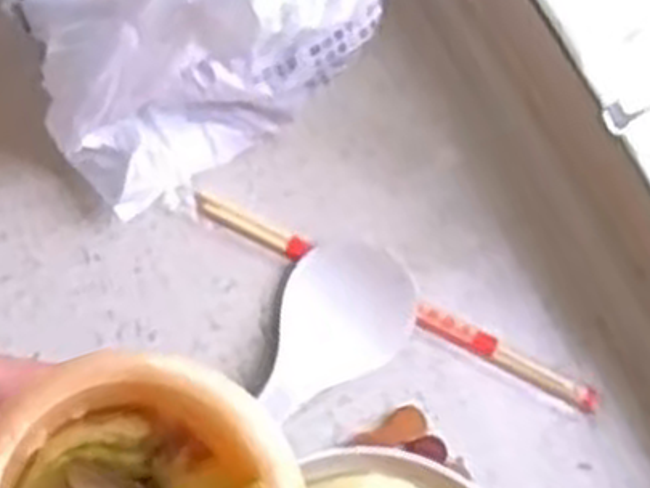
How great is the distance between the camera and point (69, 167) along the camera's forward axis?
2.180 feet

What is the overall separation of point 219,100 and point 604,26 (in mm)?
193

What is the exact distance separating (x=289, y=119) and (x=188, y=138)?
54 mm

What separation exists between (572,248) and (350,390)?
0.137 metres

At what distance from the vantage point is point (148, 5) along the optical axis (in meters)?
0.548

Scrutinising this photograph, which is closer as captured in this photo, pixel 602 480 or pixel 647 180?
pixel 647 180

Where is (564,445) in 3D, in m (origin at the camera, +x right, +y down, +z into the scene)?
(0.119, 0.101, 0.685)

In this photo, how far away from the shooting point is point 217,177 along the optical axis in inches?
26.83

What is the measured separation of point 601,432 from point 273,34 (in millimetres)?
281

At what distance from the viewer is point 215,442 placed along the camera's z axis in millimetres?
375

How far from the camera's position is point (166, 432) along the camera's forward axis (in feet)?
1.321

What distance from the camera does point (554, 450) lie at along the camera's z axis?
0.683 metres

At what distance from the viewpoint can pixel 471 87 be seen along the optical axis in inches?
27.25

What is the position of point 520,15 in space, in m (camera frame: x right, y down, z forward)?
(0.102, -0.122, 0.679)

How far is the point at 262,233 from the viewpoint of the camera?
677mm

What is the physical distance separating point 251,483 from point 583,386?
34.7 cm

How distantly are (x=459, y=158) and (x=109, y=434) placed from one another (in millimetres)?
344

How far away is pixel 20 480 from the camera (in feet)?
1.279

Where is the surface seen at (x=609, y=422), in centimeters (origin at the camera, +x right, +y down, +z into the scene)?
(14.3, 9.0, 69.4)
